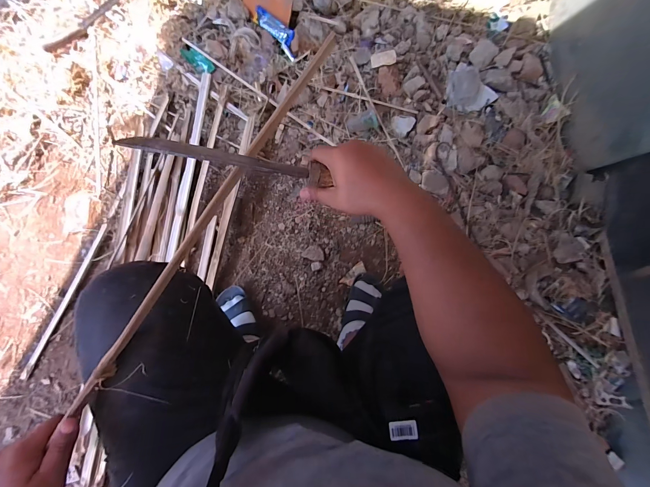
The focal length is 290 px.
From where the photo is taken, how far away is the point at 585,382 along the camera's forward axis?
2.262 ft

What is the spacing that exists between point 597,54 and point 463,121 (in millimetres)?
435

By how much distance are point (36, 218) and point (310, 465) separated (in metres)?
1.064

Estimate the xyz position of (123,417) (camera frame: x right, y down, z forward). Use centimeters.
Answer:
(-25.4, 21.9, 36.0)

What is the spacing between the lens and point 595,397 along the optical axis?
0.680m

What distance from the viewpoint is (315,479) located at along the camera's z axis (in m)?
0.273

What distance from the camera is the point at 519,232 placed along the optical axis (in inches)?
31.42

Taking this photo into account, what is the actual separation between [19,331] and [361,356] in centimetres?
95.1

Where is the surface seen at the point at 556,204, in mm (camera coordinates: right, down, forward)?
(689, -117, 852)

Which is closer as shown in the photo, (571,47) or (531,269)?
(531,269)

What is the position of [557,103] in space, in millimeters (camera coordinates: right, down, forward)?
(734, -444, 906)

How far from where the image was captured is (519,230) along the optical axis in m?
0.799

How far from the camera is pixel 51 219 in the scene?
0.854 m

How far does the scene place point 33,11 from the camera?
3.050ft

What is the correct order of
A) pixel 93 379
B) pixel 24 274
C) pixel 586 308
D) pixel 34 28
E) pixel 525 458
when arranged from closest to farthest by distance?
1. pixel 525 458
2. pixel 93 379
3. pixel 586 308
4. pixel 24 274
5. pixel 34 28

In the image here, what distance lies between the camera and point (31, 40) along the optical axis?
91.5cm

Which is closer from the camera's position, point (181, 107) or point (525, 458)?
point (525, 458)

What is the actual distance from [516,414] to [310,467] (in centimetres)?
19.5

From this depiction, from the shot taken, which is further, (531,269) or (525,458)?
(531,269)

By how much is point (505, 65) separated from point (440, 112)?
0.279 meters

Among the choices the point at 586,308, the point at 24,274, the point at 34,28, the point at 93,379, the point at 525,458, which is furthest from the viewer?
the point at 34,28

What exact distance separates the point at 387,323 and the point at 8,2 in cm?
152.9

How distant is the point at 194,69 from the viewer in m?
0.911
